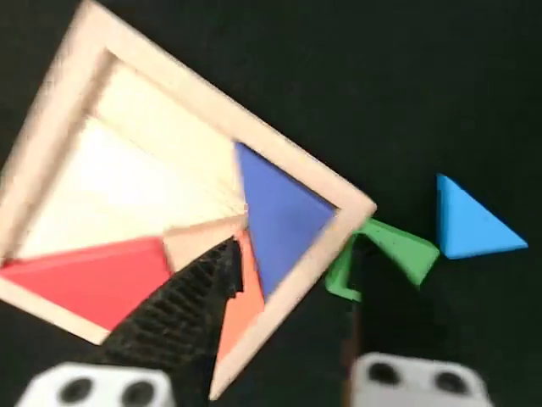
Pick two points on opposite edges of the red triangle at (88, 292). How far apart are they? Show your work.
Real size ≈ 3.4 cm
Edges: (80, 248), (94, 323)
Size in pixels = √((94 - 80)² + (323 - 248)²) = 76 px
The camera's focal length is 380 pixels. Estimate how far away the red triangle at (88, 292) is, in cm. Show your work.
Distance from the camera = focal length · real size / size in pixels = 380 · 3.4 / 76 = 17.0 cm
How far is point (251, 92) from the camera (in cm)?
14.6
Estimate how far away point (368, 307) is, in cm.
9.5
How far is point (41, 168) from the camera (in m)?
0.147
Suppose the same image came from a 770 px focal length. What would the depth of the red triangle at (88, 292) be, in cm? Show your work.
Distance from the camera = focal length · real size / size in pixels = 770 · 3.4 / 76 = 34.4 cm
